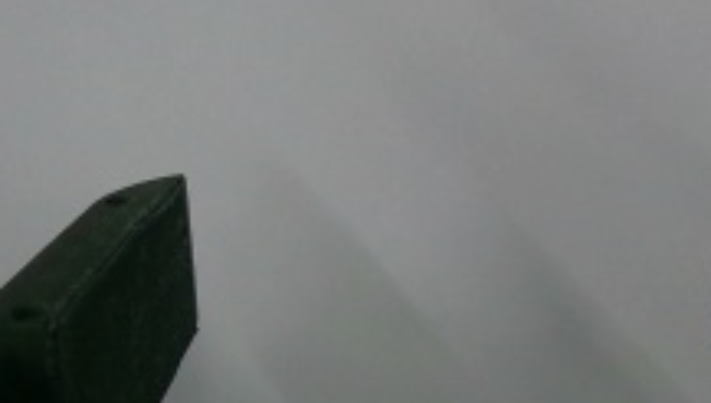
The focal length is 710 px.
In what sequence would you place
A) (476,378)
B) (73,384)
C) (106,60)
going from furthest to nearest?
(106,60) > (476,378) > (73,384)

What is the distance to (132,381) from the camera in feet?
0.262

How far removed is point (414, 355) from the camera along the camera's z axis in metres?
0.123

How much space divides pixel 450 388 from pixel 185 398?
0.044m

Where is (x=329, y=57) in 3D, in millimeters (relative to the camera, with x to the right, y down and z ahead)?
(-5, -30, 146)

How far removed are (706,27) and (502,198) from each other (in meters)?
0.068

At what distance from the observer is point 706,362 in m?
0.125

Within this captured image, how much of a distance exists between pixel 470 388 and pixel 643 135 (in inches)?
2.54

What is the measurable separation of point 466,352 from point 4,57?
0.343 ft

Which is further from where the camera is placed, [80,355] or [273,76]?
[273,76]

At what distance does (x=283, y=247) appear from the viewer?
12.9 cm

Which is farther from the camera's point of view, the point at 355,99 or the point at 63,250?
the point at 355,99

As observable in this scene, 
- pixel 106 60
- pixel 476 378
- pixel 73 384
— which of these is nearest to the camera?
pixel 73 384

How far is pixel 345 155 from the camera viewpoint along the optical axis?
13.7 centimetres

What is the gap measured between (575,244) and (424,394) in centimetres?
4.0

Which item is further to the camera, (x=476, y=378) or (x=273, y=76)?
(x=273, y=76)

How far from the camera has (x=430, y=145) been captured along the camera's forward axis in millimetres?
139

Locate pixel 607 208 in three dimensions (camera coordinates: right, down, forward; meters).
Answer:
(0.049, 0.001, 0.136)

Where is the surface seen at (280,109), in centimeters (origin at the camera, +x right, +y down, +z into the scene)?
(-1.4, -1.8, 14.0)

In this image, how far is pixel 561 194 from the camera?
137 millimetres

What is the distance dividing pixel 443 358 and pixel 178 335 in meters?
0.046

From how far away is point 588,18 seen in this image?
0.509 ft

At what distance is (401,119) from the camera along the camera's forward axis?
141 mm
